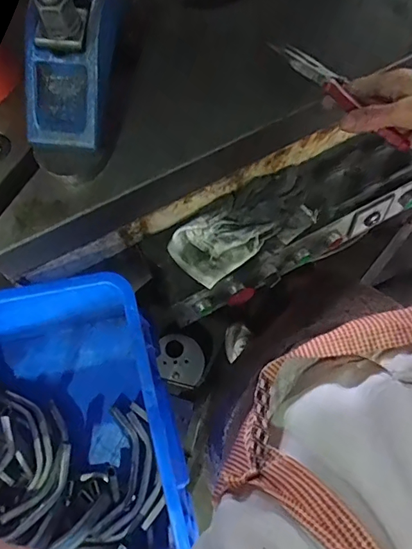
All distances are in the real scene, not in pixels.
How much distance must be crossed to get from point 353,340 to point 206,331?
0.995 meters

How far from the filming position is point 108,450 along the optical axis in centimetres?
63.1

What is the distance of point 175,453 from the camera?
0.453m

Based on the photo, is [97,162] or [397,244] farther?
[397,244]

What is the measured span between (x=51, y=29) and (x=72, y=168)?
0.115 meters

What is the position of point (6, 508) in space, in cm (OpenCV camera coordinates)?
(-25.9, 30.3, 58.6)

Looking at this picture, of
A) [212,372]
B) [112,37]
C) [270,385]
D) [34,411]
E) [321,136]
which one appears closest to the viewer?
[270,385]

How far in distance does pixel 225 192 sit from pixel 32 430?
16.11 inches

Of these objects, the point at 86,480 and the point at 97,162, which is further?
the point at 86,480

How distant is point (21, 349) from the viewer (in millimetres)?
672

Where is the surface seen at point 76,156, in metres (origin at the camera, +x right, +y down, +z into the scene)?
(-0.120, -0.109, 0.418)

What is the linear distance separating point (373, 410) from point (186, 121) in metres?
0.375

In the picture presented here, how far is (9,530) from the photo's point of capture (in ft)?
1.742

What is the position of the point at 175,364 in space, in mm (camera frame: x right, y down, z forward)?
(-83, 244, 1231)

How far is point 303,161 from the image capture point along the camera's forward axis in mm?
577

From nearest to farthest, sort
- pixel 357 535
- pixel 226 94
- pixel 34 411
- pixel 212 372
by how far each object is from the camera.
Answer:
1. pixel 357 535
2. pixel 226 94
3. pixel 34 411
4. pixel 212 372

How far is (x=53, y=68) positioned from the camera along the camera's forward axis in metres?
0.399

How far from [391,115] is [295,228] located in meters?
0.214

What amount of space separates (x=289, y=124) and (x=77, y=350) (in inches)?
16.44

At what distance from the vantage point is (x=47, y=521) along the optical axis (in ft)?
1.804

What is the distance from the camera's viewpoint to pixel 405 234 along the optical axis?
125.0 centimetres

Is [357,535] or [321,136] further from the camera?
[321,136]

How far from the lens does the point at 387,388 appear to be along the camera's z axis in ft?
0.785
